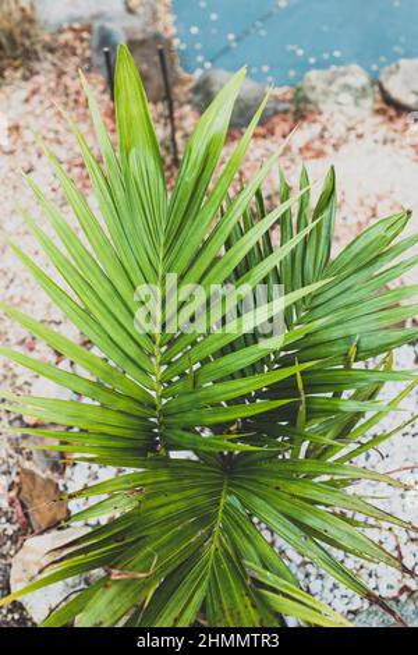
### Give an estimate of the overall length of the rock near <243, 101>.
0.32 m

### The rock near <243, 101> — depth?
3.61 m

